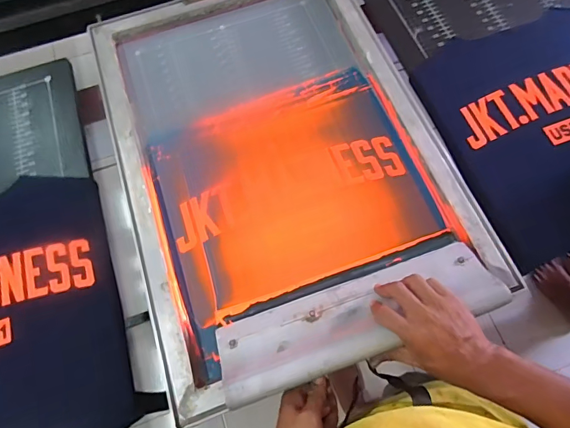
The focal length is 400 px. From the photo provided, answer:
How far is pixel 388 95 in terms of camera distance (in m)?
0.627

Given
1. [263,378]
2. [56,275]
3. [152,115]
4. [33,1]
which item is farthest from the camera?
[33,1]

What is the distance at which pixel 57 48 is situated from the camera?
69.2cm

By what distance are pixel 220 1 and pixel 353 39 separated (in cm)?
25.1

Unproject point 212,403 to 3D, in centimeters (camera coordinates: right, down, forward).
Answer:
(-8.6, 22.3, 49.3)

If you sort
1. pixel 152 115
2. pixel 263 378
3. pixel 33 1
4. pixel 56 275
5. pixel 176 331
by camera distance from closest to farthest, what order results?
pixel 263 378
pixel 176 331
pixel 56 275
pixel 152 115
pixel 33 1

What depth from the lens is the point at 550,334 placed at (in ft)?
4.091

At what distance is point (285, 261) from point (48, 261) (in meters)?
0.342

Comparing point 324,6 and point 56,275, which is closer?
point 56,275

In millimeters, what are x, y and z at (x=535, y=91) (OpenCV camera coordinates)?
(411, -200, 649)

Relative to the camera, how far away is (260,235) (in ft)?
1.908

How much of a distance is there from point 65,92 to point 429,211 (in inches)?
24.64

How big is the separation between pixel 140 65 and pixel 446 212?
1.823 ft

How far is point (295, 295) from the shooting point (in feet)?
1.802

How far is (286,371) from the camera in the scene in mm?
470

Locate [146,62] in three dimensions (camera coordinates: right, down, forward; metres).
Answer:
(-0.240, -0.263, 0.681)

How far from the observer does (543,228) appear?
119.8cm

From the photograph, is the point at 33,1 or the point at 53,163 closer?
the point at 53,163

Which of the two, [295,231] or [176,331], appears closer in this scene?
[176,331]

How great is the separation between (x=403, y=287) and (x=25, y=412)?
0.511 m

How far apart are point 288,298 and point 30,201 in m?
0.421

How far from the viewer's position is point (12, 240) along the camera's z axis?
595 millimetres

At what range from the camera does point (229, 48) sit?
0.692 m
